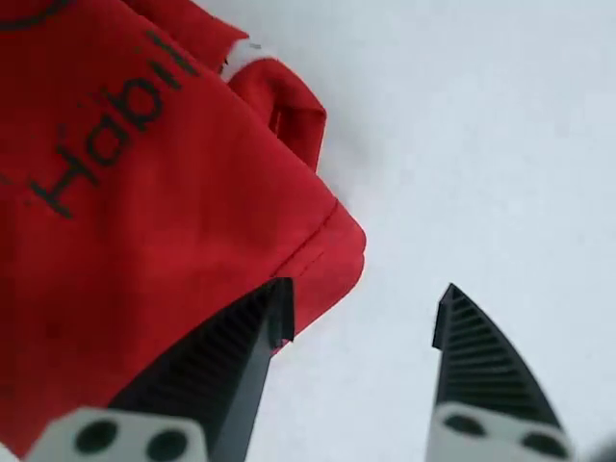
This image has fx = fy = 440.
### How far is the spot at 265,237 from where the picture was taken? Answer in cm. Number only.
14.5

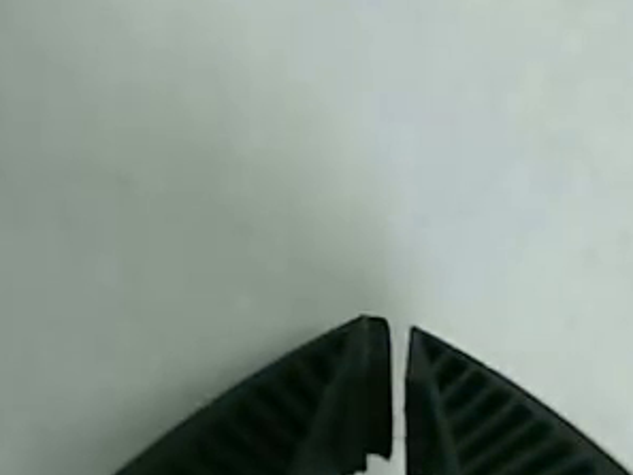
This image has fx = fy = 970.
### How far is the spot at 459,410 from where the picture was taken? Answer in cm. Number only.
11.4

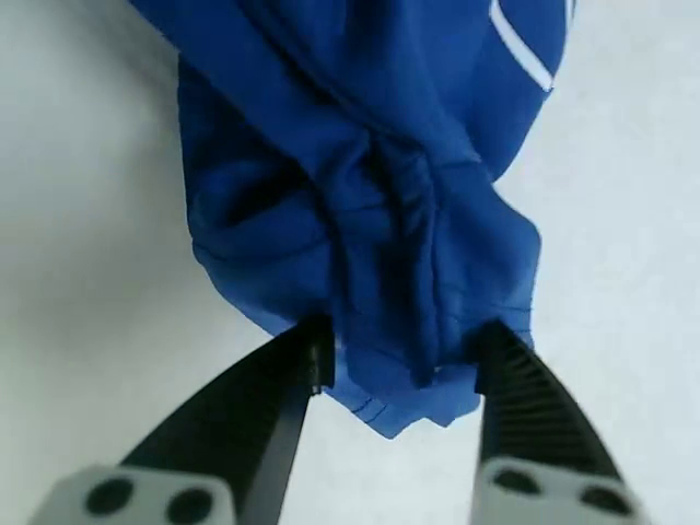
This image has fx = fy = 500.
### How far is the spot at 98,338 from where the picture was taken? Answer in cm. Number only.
17.8

